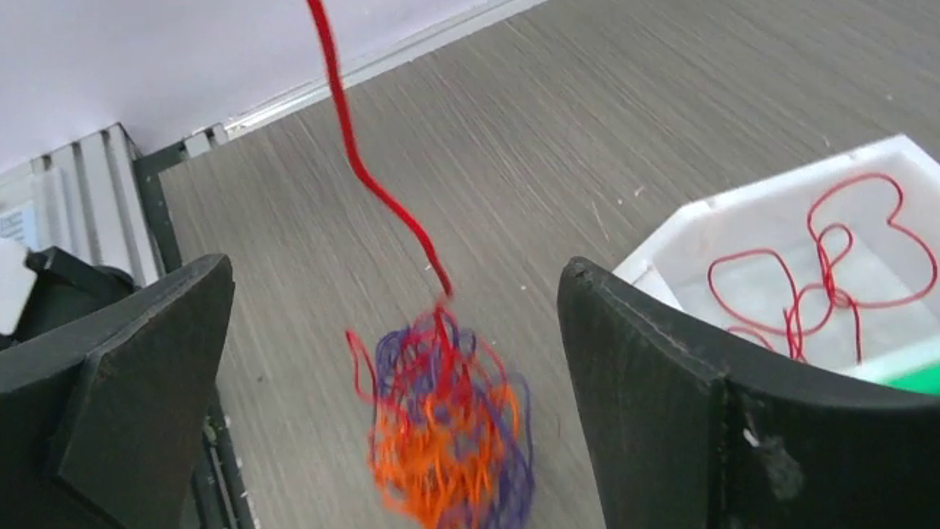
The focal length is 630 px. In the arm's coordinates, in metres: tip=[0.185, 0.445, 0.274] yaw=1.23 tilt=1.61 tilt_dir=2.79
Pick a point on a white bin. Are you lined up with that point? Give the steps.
White bin: at (667, 268)
Where the gripper would land if lowered vertically: below the image
Gap right in the image ≈ 0.132 m
Gap up in the image ≈ 0.132 m
Image right, in the arm's axes = (cos(yaw), sin(yaw)) = (cos(1.23), sin(1.23)) = (0.334, 0.942)
Image up, in the arm's axes = (-sin(yaw), cos(yaw)) = (-0.942, 0.334)
Move = gap right × image right + gap up × image up = 0.132 × (0.334, 0.942) + 0.132 × (-0.942, 0.334) = (-0.080, 0.168) m
Goal = tip + move = (0.185, 0.445) + (-0.080, 0.168) = (0.105, 0.613) m
Length of the move = √((-0.080)² + 0.168²) = 0.186 m
Lined up (within 0.02 m)? 0.186 ≥ 0.02, so no
